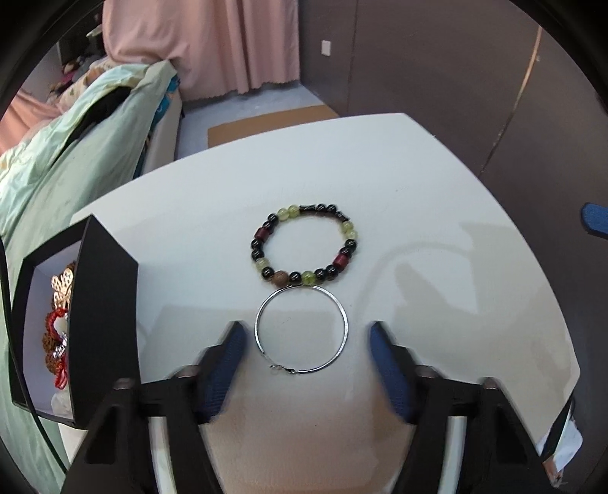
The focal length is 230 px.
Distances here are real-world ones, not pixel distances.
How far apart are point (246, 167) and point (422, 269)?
16.1 cm

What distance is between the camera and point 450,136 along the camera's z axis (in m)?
0.490

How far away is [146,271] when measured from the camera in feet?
0.457

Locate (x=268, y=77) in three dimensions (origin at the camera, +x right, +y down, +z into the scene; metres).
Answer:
(-0.244, -1.224, 1.157)

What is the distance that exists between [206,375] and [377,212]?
5.73 inches

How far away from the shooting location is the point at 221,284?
136 millimetres

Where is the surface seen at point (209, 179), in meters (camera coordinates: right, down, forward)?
(-0.083, -0.073, 0.181)

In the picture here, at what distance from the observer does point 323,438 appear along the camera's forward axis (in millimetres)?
94

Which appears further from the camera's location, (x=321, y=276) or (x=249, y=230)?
(x=249, y=230)

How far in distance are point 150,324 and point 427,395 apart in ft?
0.500

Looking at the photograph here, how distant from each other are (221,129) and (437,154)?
1164mm

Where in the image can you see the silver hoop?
[302, 331]

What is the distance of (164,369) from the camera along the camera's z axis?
0.109 meters

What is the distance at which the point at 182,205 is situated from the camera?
167mm

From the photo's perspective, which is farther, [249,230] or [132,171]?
[132,171]

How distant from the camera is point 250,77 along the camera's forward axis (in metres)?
1.108

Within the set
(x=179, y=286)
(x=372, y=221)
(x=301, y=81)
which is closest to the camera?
(x=179, y=286)

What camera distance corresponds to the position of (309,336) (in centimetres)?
12.0
